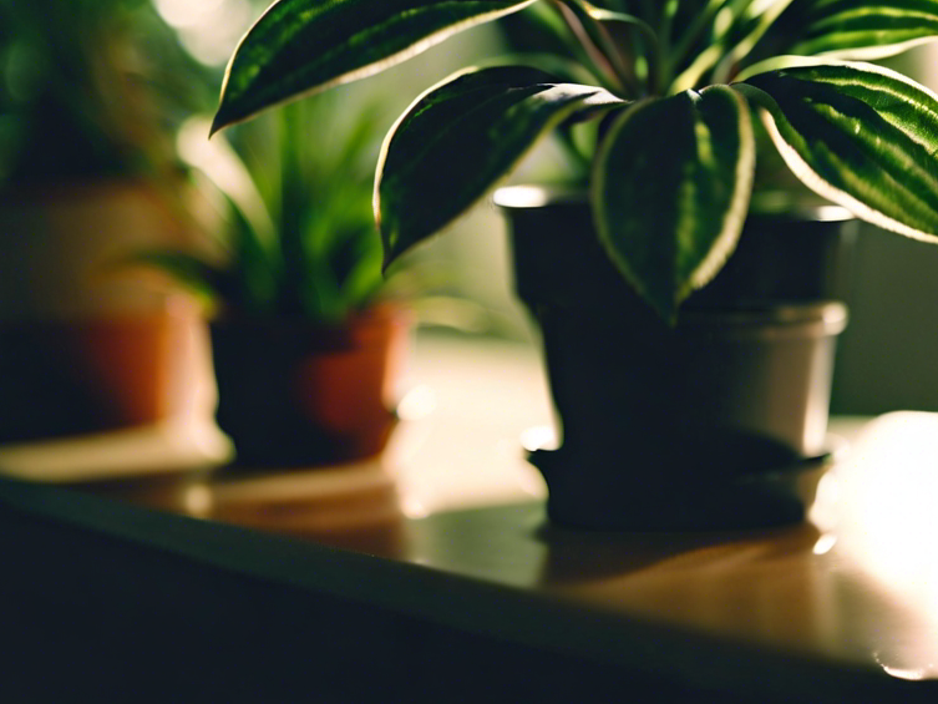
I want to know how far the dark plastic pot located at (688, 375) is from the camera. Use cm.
55.9 cm
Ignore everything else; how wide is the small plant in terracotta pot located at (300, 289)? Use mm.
113 mm
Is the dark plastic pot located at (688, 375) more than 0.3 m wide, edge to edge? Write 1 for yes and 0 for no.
0
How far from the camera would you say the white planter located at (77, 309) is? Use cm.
75.6 cm
